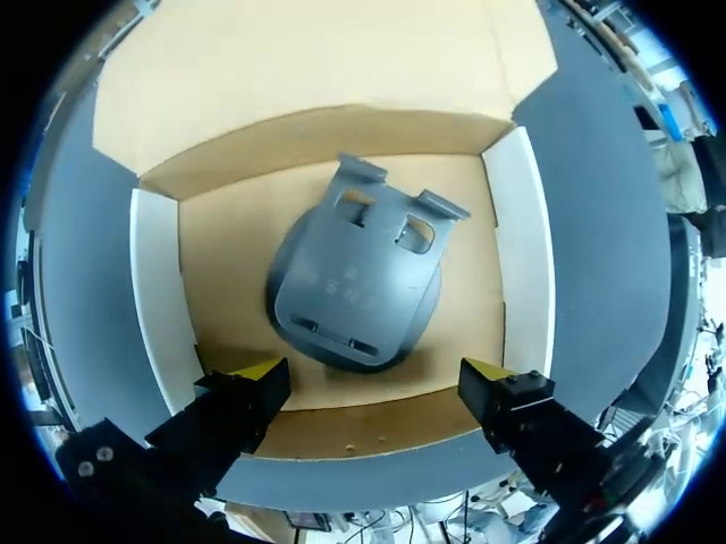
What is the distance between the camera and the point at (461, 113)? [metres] Depth: 0.082 metres.
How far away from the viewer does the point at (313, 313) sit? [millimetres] Depth: 102 millimetres.
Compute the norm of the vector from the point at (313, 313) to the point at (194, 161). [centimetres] Roughly 9.5 centimetres in a straight line.
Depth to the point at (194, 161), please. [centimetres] 7.9 centimetres.
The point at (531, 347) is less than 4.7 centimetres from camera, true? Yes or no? no
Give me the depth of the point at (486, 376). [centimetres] I'd estimate 7.8 centimetres.
